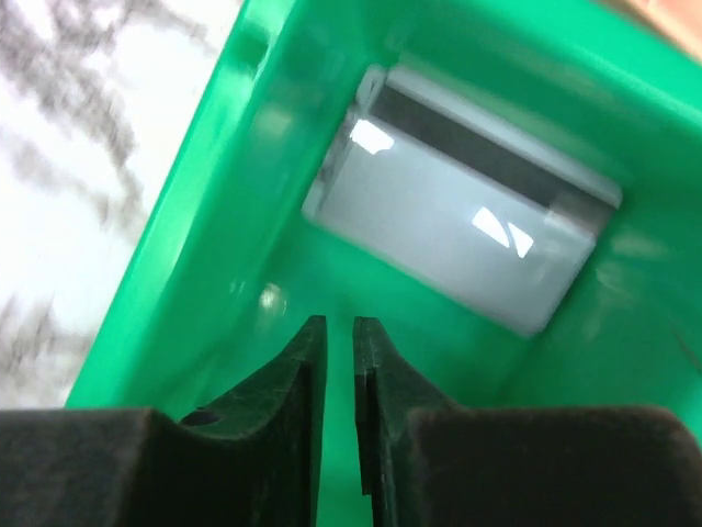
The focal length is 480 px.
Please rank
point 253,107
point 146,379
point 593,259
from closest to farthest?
point 253,107 → point 146,379 → point 593,259

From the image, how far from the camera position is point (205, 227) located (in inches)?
4.40

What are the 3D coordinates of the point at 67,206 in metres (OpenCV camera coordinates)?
(-0.103, -0.020, 0.174)

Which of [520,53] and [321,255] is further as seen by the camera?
[321,255]

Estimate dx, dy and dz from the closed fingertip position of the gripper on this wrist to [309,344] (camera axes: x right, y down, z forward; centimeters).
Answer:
(-0.7, 0.0, -3.4)

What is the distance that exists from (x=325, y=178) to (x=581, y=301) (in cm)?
9.4

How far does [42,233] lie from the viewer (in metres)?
0.177

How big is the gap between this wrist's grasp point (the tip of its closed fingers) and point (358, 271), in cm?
2.5

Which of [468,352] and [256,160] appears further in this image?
[468,352]

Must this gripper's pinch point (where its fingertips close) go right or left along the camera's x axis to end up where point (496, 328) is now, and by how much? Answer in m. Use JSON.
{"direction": "right", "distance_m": 0.054}

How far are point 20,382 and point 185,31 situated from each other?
0.483 ft

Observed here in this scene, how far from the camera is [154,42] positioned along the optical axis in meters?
0.162

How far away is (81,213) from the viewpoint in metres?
0.174

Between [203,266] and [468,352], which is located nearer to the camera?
[203,266]

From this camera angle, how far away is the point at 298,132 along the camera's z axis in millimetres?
137

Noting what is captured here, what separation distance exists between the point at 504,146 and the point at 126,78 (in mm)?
130

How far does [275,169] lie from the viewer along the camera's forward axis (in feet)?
0.444

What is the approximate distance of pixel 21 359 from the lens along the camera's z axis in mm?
186

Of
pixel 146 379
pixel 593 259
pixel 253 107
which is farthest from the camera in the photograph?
pixel 593 259

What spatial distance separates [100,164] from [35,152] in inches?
0.95

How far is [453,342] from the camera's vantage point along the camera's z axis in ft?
0.552

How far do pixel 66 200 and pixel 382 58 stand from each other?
123 millimetres

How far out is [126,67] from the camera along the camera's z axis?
164 mm

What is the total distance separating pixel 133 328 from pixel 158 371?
22 mm

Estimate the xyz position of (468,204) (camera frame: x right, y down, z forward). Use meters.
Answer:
(0.039, -0.019, 0.157)

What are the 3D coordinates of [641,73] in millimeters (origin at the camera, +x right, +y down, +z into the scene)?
(59, -39, 94)

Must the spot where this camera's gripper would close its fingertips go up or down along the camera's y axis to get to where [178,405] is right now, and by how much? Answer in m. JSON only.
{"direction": "down", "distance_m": 0.027}
